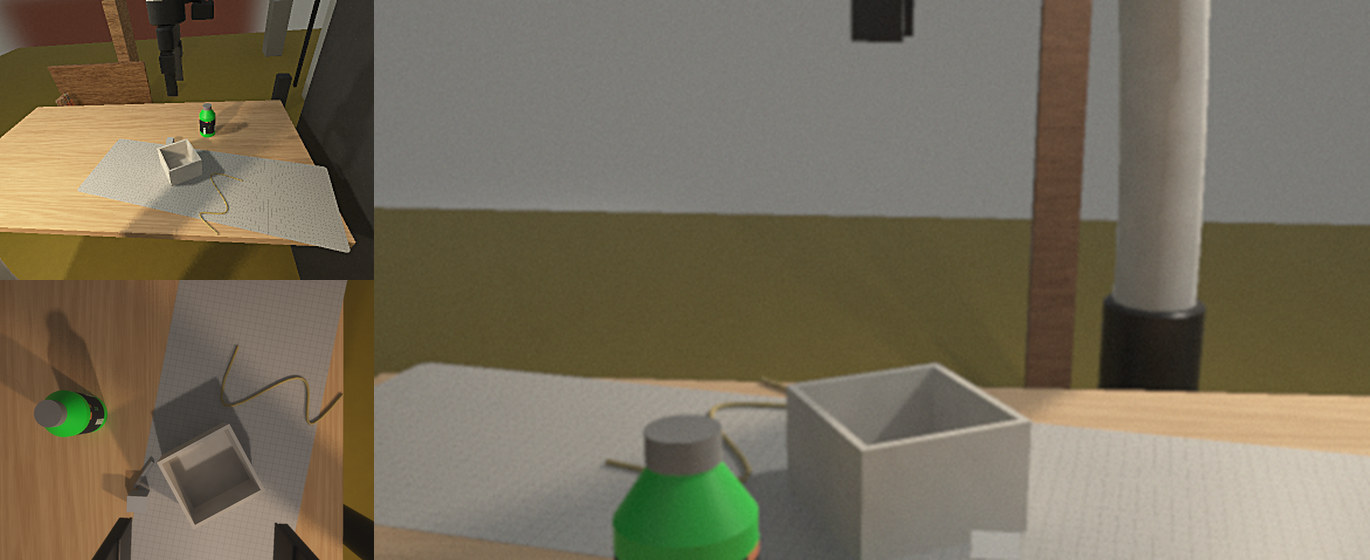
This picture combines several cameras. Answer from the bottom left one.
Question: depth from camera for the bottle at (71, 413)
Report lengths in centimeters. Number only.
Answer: 30.1

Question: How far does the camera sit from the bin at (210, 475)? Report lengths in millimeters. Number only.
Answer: 398

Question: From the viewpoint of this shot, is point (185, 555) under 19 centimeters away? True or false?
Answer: false

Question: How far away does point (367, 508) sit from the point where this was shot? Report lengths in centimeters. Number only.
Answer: 109.6

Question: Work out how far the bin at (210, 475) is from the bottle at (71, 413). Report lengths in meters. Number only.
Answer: 0.214

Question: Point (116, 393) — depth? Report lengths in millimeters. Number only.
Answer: 399

